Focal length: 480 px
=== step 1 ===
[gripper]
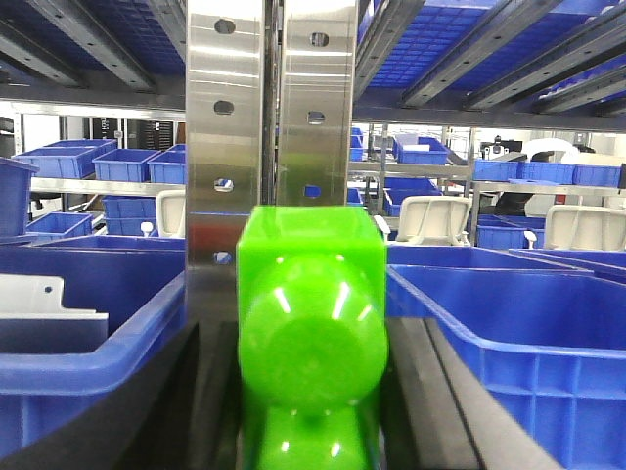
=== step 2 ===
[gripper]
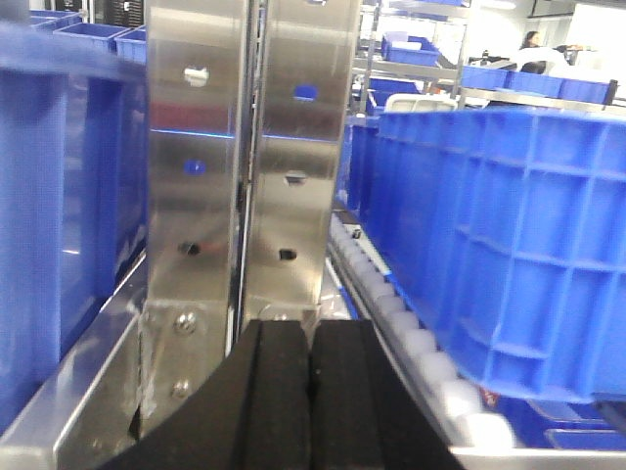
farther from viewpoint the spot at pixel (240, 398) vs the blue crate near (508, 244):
the blue crate near (508, 244)
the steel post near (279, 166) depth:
274 millimeters
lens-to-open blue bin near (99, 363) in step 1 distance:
211 millimeters
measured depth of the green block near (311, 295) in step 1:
91 millimeters
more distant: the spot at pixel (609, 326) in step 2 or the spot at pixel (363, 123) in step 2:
the spot at pixel (363, 123) in step 2
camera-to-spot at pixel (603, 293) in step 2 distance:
261 millimeters
